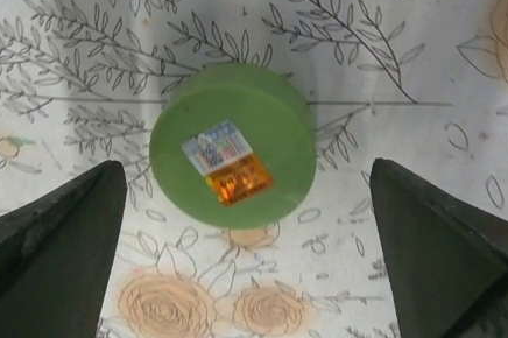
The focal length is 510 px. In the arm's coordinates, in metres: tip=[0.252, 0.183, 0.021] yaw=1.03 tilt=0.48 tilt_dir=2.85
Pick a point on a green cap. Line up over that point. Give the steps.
Green cap: at (232, 145)
Going straight down, the gripper lands at: (246, 172)
Gap right in the image ~ -0.003 m
Gap up in the image ~ 0.010 m
Image right, in the arm's axes = (cos(yaw), sin(yaw)) = (cos(1.03), sin(1.03)) = (0.515, 0.857)
Image up, in the arm's axes = (-sin(yaw), cos(yaw)) = (-0.857, 0.515)
Move = gap right * image right + gap up * image up = -0.003 * (0.515, 0.857) + 0.010 * (-0.857, 0.515) = (-0.010, 0.003) m
New position = tip + move = (0.252, 0.183) + (-0.010, 0.003) = (0.242, 0.186) m
Distance to move = sqrt((-0.010)**2 + 0.003**2) = 0.010 m
Lined up before the move (within 0.02 m)? 0.010 < 0.02, so yes
